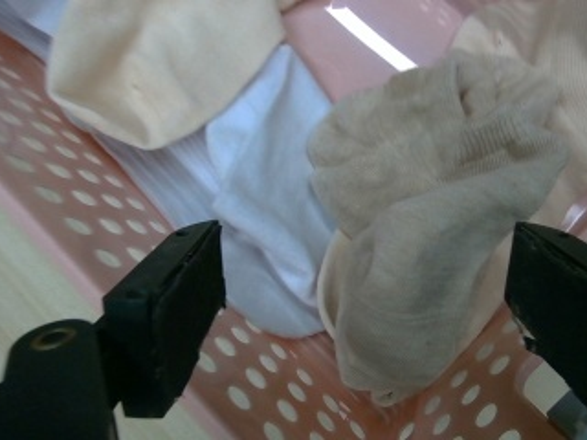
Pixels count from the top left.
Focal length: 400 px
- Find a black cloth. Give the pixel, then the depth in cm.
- No black cloth visible
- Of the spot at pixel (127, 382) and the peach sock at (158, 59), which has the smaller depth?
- The spot at pixel (127, 382)
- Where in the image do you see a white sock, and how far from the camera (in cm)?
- (257, 173), 16 cm
